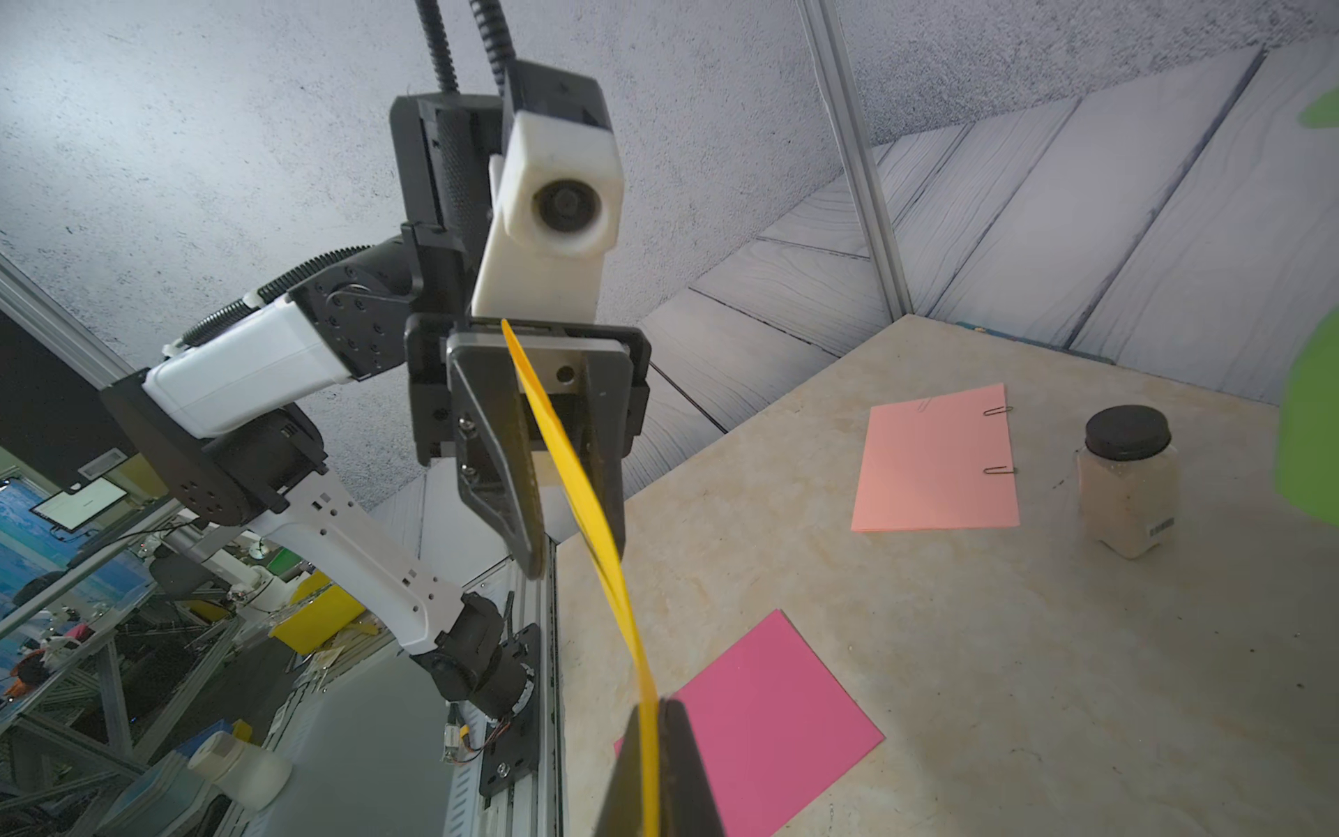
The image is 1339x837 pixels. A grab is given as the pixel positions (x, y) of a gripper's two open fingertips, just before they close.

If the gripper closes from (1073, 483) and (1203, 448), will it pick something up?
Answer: Yes

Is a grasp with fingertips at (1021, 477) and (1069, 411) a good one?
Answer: No

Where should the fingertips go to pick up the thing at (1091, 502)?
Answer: [[1051, 462], [1210, 457]]

